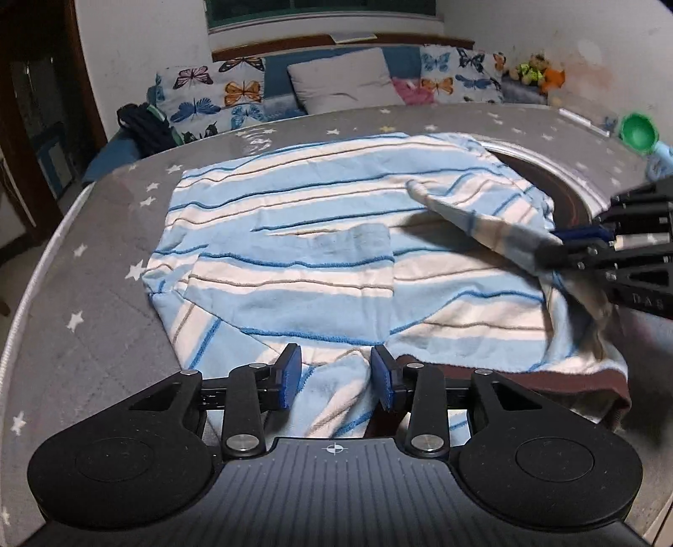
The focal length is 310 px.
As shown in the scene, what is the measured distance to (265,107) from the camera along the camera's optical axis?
159.1 cm

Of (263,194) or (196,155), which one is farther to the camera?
(196,155)

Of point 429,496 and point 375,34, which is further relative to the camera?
point 375,34

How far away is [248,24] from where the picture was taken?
67.62 inches

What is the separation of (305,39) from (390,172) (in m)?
2.077

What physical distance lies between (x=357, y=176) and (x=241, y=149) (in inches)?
9.14

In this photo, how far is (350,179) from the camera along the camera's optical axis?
0.348 m

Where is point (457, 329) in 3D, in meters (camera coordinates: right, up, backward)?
(0.081, -0.035, -0.197)

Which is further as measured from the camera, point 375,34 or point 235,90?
point 375,34

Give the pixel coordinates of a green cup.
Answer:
(637,131)

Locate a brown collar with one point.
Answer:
(589, 379)

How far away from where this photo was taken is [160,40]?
1.247 m

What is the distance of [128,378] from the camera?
18.2 cm

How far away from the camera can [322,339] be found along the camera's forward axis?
0.193 meters

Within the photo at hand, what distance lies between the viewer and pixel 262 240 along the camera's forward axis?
271 millimetres

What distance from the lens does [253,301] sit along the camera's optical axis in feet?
0.717

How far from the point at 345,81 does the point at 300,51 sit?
0.384 meters

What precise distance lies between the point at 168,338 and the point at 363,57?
1.959 meters

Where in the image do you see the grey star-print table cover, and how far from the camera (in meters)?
(84, 261), 0.275 meters

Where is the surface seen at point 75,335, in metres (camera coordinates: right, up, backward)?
(-0.228, -0.052, -0.203)

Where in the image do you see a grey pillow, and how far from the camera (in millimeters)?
[345, 80], 1576 millimeters
